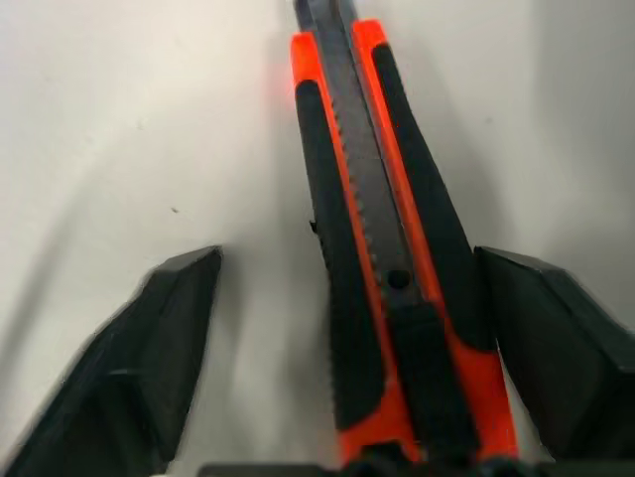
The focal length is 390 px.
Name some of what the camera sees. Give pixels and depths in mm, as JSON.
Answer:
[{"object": "black-and-orange box cutter", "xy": [383, 288], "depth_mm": 83}]

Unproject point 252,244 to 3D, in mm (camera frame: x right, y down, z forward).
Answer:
(-16, 1, 97)

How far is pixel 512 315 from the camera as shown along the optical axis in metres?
0.079

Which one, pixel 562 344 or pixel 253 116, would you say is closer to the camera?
pixel 562 344

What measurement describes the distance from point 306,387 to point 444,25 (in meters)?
0.104

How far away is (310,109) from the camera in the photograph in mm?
98

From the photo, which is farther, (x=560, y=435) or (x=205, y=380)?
(x=205, y=380)

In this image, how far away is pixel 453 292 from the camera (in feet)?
0.267

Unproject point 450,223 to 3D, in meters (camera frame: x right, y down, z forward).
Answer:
(0.030, -0.004, 0.088)

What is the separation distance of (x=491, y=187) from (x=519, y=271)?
2.9cm

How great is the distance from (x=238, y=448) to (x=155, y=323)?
3.8cm

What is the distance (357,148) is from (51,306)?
8.3 cm

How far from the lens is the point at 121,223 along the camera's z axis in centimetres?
9.9

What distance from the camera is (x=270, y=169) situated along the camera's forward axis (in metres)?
0.102

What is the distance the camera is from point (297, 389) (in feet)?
0.287

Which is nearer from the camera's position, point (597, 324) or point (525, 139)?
point (597, 324)

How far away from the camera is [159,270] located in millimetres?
78

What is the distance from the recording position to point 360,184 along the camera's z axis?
91 millimetres
